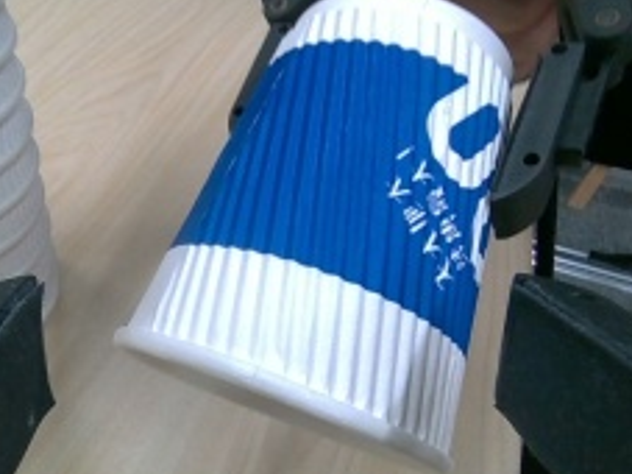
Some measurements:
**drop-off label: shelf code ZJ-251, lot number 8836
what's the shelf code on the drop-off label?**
ZJ-251

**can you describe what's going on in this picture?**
a blue and white ribbed paper cup is tilted in the middle of the view, close to some dark gripper parts. there's a white ribbed object at the left edge, and a light wood-look surface behind them.

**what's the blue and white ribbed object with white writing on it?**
a paper cup

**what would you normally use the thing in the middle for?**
holding drinks

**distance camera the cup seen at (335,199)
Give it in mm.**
111 millimetres

